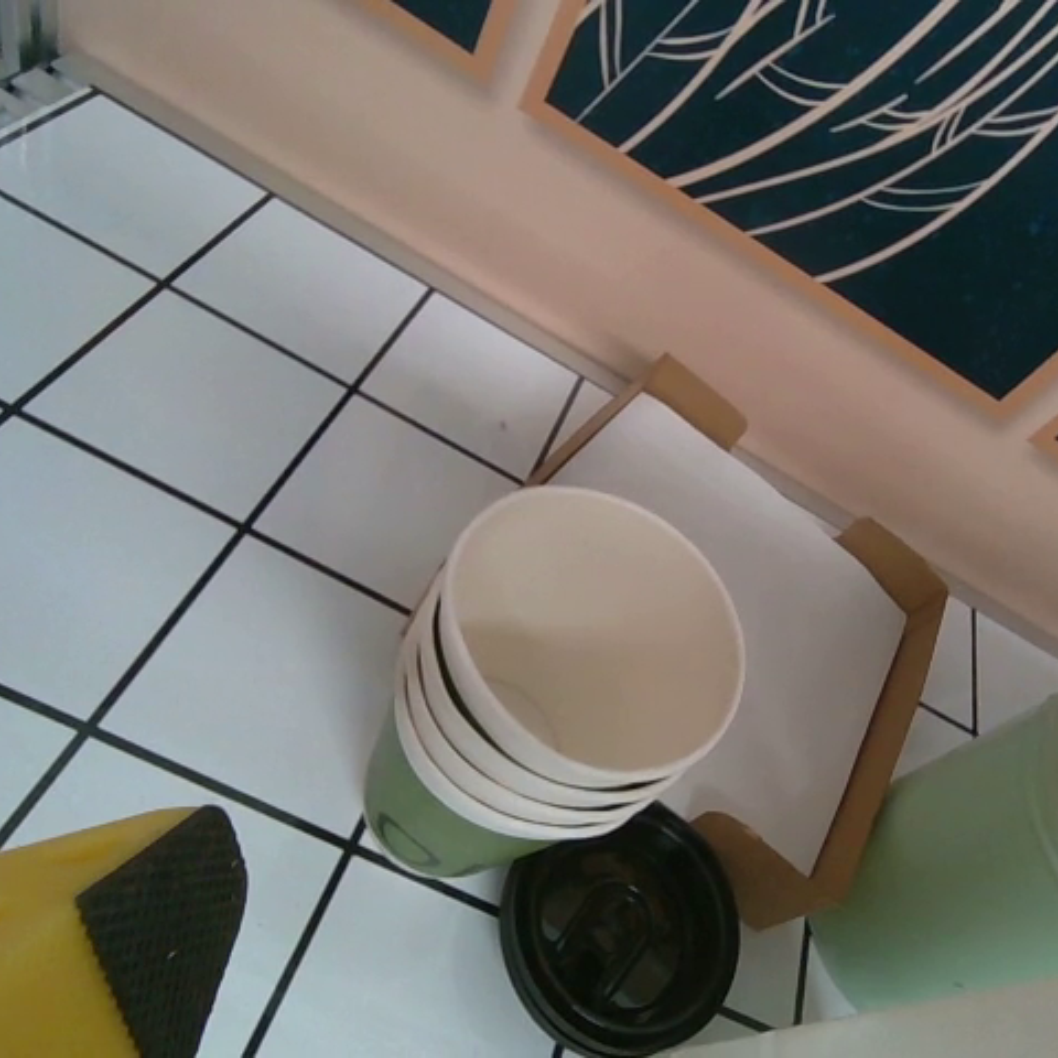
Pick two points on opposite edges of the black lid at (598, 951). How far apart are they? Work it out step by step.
Real size ≈ 9.0 cm
Opposite edges: (515, 985), (733, 897)
Apparent size = √((733 - 515)² + (985 - 897)²) = 235 px
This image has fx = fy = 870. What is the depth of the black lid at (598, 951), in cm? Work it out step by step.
Depth = focal length × real size / apparent size = 870 × 9.0 / 235 = 33.3 cm
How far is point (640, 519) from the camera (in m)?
0.262
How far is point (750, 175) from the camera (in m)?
0.457
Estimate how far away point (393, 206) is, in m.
0.515
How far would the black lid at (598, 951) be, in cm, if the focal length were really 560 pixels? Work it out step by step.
Depth = focal length × real size / apparent size = 560 × 9.0 / 235 = 21.4 cm
